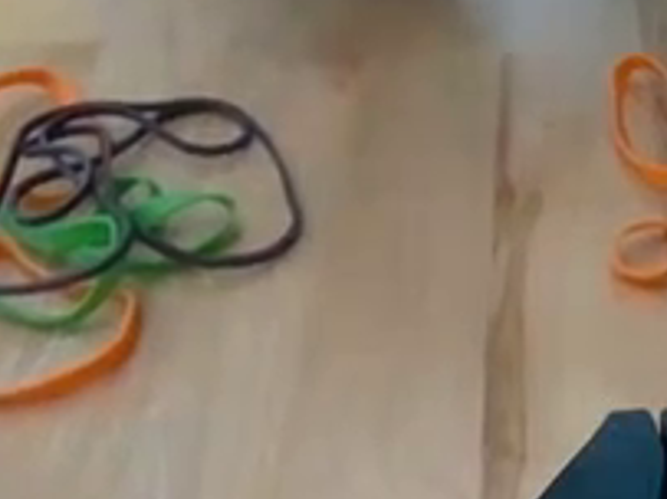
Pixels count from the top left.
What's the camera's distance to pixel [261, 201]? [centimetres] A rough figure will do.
Close to 32 cm.
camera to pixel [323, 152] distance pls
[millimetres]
Pixel [323, 152] sits about 333 mm away.
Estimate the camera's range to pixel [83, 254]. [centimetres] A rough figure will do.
About 31 cm from the camera.
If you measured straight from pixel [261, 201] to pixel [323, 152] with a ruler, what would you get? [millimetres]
Straight line: 27 mm.
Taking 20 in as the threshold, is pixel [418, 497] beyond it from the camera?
nope
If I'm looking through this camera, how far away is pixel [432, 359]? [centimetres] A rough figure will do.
26 cm or so.
